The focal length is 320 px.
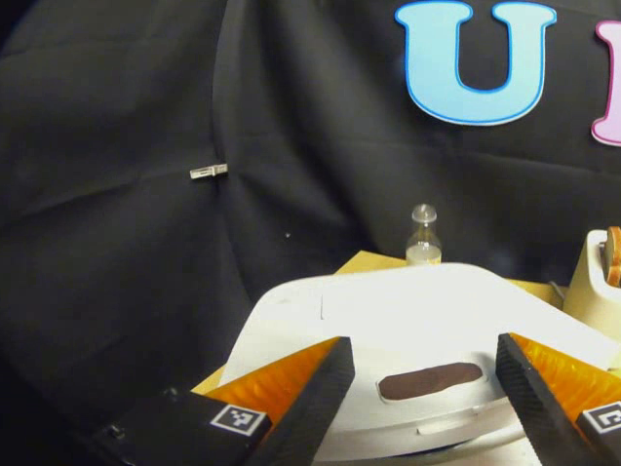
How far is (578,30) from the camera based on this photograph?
29.0 cm

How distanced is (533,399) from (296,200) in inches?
30.10

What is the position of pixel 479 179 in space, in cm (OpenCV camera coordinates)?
(32.5, -11.8, 53.5)

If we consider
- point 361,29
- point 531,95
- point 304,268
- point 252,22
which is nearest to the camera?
point 531,95

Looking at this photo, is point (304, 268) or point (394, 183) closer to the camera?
point (394, 183)

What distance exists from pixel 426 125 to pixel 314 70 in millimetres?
298

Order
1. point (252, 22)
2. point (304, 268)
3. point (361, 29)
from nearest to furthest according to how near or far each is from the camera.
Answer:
point (361, 29), point (252, 22), point (304, 268)

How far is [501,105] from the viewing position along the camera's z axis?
45.1 centimetres

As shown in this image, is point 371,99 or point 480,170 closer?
point 480,170

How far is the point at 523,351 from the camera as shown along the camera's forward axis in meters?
0.10

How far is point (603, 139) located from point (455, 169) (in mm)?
315

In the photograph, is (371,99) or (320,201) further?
(320,201)

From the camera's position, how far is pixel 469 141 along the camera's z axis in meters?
0.51

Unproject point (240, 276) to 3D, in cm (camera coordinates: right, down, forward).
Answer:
(-22.9, 15.4, 97.3)

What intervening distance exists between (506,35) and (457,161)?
31.2 centimetres

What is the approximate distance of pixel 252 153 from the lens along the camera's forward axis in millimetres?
814

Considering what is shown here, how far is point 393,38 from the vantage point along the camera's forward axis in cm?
50.7

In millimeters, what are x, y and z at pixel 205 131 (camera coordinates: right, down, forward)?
(-303, -292, 776)

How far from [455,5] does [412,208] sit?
506 mm

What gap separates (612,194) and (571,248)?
16.1cm

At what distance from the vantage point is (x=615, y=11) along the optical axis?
212mm

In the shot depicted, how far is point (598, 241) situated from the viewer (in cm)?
32.5

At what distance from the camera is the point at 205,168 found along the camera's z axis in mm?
790
